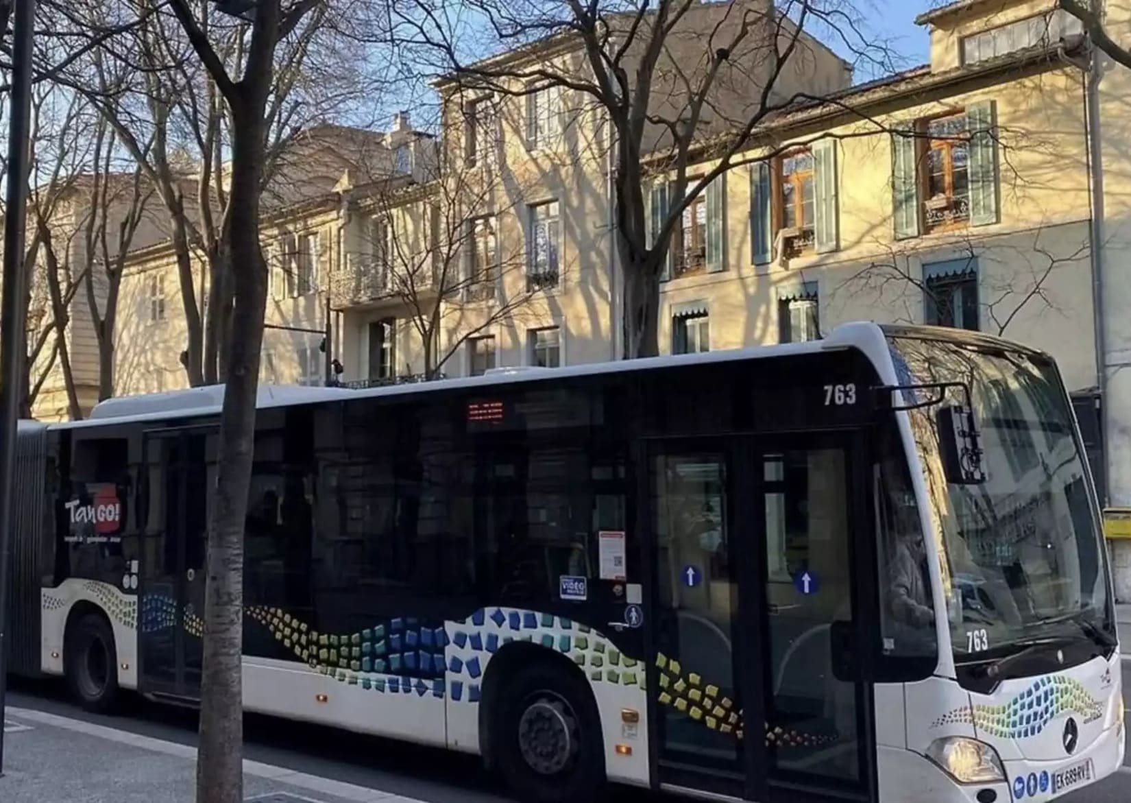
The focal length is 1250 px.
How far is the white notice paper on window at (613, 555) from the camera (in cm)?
781.6
